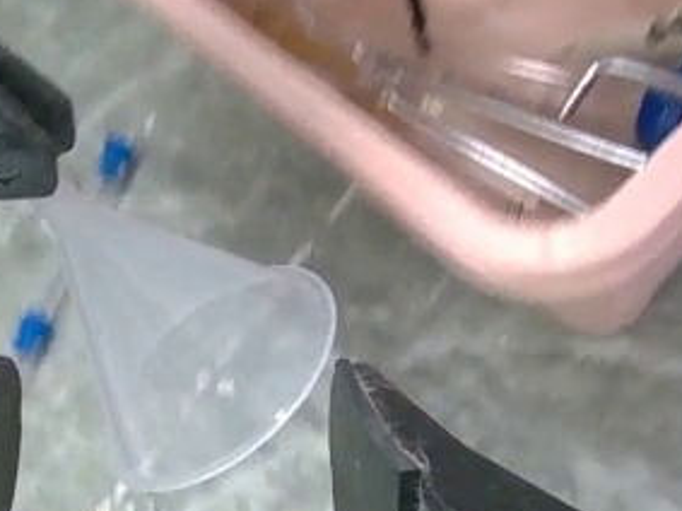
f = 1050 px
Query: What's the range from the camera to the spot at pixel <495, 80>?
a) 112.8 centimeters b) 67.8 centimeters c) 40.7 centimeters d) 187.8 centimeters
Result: c
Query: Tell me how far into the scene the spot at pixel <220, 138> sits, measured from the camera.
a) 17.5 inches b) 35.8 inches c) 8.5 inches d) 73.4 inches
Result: a
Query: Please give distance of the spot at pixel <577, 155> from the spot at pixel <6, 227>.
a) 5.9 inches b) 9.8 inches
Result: b
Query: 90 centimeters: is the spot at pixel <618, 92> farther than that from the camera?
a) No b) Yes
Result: a
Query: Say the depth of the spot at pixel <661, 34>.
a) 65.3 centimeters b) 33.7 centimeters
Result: b
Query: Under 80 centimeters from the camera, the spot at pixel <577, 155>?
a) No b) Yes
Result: b
